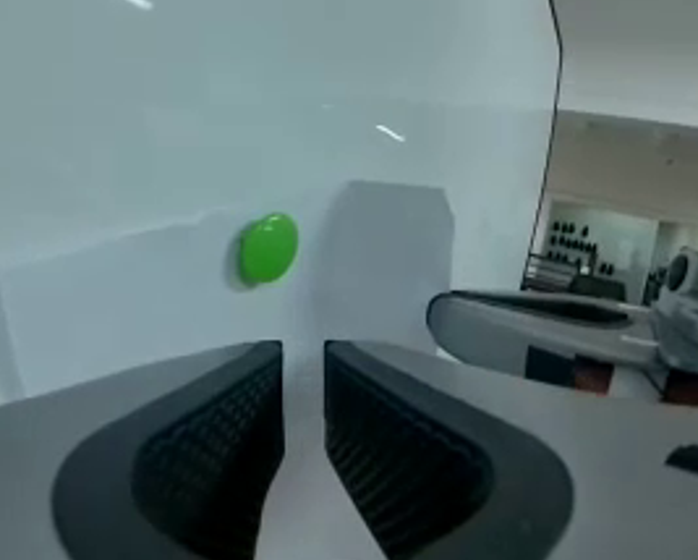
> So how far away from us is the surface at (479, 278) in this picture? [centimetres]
About 49.5 centimetres from the camera.
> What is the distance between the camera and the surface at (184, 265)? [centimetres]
About 13.3 centimetres.
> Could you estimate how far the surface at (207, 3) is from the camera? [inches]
Roughly 3.9 inches from the viewpoint.
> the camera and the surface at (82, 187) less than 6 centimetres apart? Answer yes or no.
no
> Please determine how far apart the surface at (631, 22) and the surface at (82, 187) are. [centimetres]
roughly 336.8 centimetres
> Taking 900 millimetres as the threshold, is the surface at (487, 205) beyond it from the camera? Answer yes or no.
no
